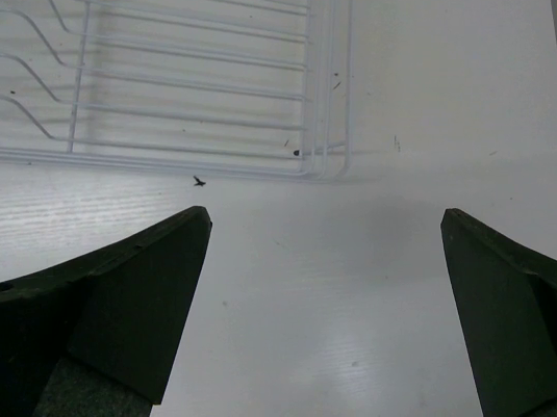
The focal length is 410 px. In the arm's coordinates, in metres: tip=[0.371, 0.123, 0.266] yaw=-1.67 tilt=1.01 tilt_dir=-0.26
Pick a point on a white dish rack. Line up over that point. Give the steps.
White dish rack: pixel (191, 53)
Spot straight below the gripper: (271, 215)
Offset right in the picture ≈ -0.079 m
Offset up in the picture ≈ 0.151 m
Picture right, in the arm's axes = (cos(yaw), sin(yaw)) = (cos(-1.67), sin(-1.67)) = (-0.099, -0.995)
Picture up, in the arm's axes = (-sin(yaw), cos(yaw)) = (0.995, -0.099)
Move = offset right × picture right + offset up × picture up = -0.079 × (-0.099, -0.995) + 0.151 × (0.995, -0.099) = (0.158, 0.064) m
Goal = tip + move = (0.371, 0.123) + (0.158, 0.064) = (0.529, 0.187) m
Length of the move = √(0.158² + 0.064²) = 0.170 m
Lined up before the move (within 0.02 m)? 0.170 ≥ 0.02, so no
